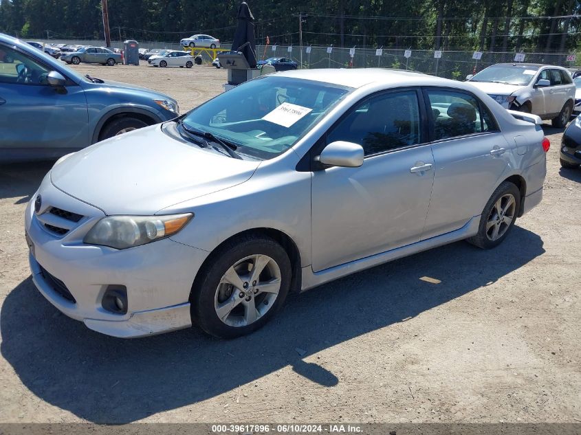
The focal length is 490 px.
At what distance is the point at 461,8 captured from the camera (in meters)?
56.4

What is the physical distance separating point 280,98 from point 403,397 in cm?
241

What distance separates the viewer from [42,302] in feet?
11.7

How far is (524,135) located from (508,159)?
17.7 inches

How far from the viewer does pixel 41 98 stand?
5961mm

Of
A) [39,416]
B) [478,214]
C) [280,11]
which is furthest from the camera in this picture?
[280,11]

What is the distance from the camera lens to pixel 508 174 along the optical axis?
4.70m

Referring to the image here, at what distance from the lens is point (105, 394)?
2738mm

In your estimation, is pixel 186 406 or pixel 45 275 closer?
pixel 186 406

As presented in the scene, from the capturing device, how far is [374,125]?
3.79m

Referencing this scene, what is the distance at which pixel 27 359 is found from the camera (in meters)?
2.97

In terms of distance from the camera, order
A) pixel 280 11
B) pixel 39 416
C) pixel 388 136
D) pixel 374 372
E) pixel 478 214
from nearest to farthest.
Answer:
pixel 39 416 < pixel 374 372 < pixel 388 136 < pixel 478 214 < pixel 280 11

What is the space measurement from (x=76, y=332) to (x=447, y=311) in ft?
8.94

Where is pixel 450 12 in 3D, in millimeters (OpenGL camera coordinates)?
(18789, 24111, -57531)

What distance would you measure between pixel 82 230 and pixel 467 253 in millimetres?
3652

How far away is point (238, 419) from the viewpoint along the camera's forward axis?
8.62 feet

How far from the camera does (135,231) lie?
278 centimetres

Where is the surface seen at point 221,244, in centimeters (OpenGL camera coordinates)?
(-42, -17, -301)

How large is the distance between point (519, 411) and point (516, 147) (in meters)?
2.79

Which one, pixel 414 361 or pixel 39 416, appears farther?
pixel 414 361

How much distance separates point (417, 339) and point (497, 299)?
1064 millimetres

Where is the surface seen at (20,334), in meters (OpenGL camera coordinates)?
(-1.77, -0.76, -3.21)

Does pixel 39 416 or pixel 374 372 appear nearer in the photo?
pixel 39 416
